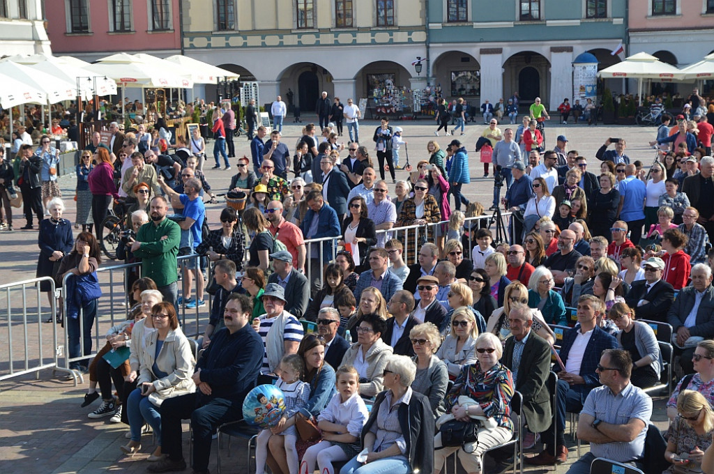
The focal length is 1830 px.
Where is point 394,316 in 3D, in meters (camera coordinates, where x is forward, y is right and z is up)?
(16.35, 0.33, -0.71)

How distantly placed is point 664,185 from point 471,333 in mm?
11651

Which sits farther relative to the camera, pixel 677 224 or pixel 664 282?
pixel 677 224

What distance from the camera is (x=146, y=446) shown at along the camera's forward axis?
15857 mm

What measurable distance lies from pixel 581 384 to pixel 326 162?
12578 millimetres

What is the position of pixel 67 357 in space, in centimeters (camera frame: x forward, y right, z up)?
(1913, -304, -126)

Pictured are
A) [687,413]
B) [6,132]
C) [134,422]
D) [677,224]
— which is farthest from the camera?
[6,132]

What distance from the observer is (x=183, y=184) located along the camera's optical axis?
94.4 feet

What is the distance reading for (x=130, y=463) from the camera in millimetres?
15178

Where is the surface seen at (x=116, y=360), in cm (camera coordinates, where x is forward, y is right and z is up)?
(1669, -220, -112)

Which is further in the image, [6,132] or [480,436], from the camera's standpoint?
[6,132]

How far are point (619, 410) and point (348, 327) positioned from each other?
175 inches

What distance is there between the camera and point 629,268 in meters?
18.8

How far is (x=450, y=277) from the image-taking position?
18.0m

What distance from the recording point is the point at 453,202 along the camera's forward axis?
3784cm

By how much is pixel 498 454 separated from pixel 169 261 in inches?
262

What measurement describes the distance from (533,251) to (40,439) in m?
6.95

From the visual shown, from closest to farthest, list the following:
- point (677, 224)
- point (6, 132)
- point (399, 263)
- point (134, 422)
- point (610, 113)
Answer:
point (134, 422)
point (399, 263)
point (677, 224)
point (6, 132)
point (610, 113)

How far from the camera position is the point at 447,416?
44.8 feet

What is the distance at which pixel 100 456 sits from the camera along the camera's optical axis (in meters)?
15.4

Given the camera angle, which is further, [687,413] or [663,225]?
[663,225]

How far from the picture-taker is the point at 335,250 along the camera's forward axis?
72.3 feet

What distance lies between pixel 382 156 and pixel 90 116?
1896 centimetres
